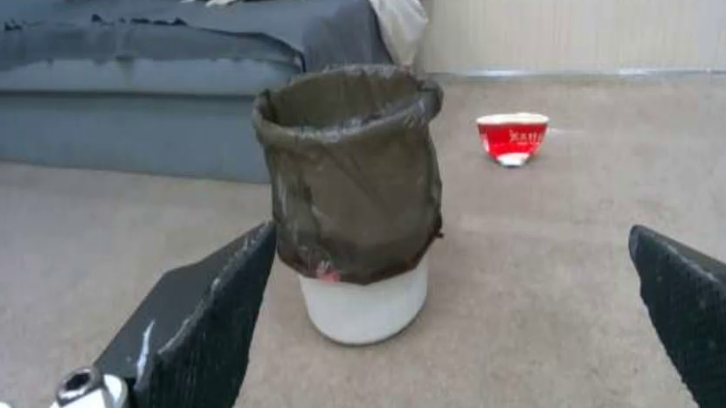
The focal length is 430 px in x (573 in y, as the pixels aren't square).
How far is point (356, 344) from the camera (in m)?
0.606
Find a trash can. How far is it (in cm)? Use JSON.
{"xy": [352, 198], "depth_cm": 50.8}
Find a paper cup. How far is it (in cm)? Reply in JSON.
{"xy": [511, 138], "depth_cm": 99.3}
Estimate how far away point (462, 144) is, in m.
1.126
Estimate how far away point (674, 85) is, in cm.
129.7
